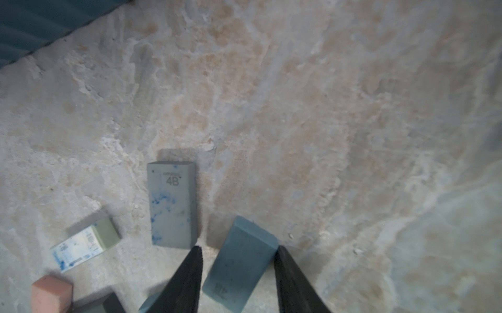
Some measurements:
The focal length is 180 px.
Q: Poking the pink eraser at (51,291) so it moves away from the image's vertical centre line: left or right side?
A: right
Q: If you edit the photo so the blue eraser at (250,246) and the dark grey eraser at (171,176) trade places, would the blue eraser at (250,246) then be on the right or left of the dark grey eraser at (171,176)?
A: left
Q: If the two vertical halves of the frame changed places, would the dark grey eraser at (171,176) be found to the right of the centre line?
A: yes
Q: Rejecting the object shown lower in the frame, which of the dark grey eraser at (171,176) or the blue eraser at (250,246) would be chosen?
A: the dark grey eraser
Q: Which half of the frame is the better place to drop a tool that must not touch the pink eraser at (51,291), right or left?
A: right
